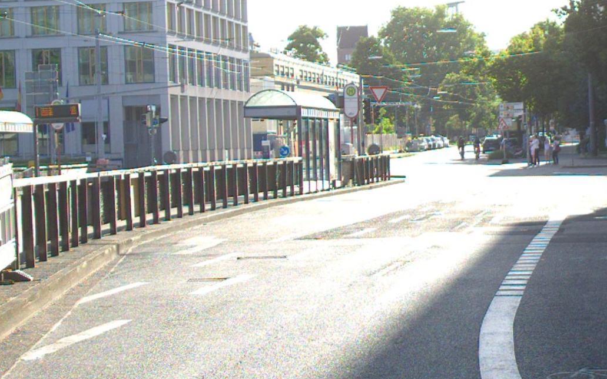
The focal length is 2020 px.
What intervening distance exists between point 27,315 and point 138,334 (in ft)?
4.08

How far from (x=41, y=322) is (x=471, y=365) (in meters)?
4.98

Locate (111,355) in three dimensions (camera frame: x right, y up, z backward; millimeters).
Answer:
(-1357, -1166, -14312)

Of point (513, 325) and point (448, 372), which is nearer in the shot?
point (448, 372)

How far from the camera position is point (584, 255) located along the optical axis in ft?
80.4

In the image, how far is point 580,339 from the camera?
1486 centimetres

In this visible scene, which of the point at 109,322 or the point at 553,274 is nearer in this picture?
the point at 109,322

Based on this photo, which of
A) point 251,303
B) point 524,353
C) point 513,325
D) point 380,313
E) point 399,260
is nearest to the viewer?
point 524,353

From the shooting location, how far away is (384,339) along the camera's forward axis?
1509 centimetres

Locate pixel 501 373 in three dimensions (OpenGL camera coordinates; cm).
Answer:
(127, -117, -1294)

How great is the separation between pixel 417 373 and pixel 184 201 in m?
25.6

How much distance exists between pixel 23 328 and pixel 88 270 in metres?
5.82

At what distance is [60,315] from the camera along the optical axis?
58.2 feet

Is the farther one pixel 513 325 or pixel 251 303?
pixel 251 303

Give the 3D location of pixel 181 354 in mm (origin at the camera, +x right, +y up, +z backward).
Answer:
(-863, -1157, -14261)

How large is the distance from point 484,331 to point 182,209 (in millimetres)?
23269

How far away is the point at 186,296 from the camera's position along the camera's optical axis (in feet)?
64.2

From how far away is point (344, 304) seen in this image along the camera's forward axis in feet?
59.9

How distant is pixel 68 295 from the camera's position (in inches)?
766

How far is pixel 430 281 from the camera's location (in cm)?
2072

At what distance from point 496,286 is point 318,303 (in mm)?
2253

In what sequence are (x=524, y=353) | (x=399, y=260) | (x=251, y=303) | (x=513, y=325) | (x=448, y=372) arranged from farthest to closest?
(x=399, y=260) > (x=251, y=303) > (x=513, y=325) > (x=524, y=353) > (x=448, y=372)

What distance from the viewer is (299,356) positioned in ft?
46.3
